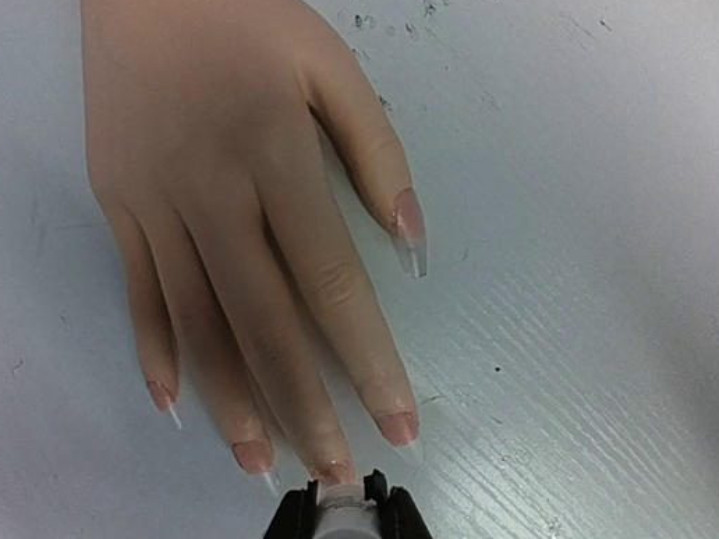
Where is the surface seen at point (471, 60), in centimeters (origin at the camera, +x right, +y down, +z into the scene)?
(3.8, -7.0, 14.9)

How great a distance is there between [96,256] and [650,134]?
0.641 ft

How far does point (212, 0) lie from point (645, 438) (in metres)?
0.191

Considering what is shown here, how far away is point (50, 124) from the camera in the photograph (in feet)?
0.488

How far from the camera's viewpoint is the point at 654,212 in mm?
142

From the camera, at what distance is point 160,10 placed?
0.116 metres

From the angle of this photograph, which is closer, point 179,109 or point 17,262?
point 179,109

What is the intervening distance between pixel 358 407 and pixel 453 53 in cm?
11.8

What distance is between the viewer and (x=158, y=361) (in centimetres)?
13.3

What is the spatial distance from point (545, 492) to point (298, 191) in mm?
117

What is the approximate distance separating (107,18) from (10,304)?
0.343 ft

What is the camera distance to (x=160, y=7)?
116mm

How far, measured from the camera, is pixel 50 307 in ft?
0.463

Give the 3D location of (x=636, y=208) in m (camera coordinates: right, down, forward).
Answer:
(0.093, -0.020, 0.142)

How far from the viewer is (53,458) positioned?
135 mm

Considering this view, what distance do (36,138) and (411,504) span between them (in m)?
0.174

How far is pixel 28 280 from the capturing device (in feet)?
0.467

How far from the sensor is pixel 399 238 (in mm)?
133

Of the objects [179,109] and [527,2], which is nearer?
[179,109]

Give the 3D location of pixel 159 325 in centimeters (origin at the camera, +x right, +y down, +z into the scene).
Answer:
(-5.9, 1.7, 13.2)
